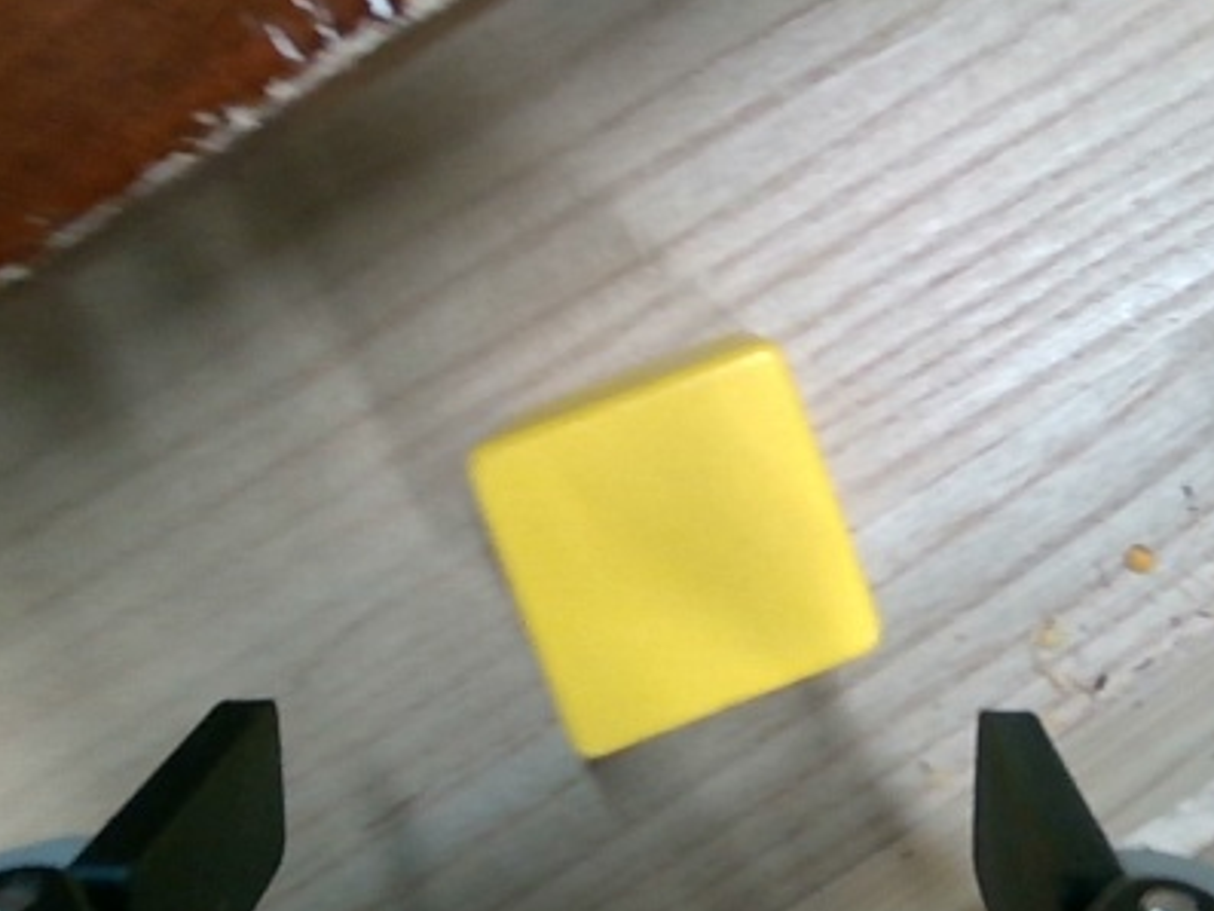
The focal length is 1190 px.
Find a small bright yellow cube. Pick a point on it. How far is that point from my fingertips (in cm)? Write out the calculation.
Where the fingertips would meet: at (639, 738), depth ~ 16.4 cm
Small bright yellow cube: at (665, 518), depth ~ 17.2 cm
Ahead = object depth - fingertip depth = 17.2 - 16.4 = 0.8 cm
Right of the fingertips ~ 0.3 cm
Down from the fingertips ~ -2.9 cm
Straight-line distance = sqrt(ahead**2 + right**2 + down**2) = sqrt(0.8**2 + 0.3**2 + (-2.9)**2) = 3.0 cm
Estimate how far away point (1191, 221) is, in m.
0.225
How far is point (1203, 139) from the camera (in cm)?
22.5
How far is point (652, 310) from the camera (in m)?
0.220
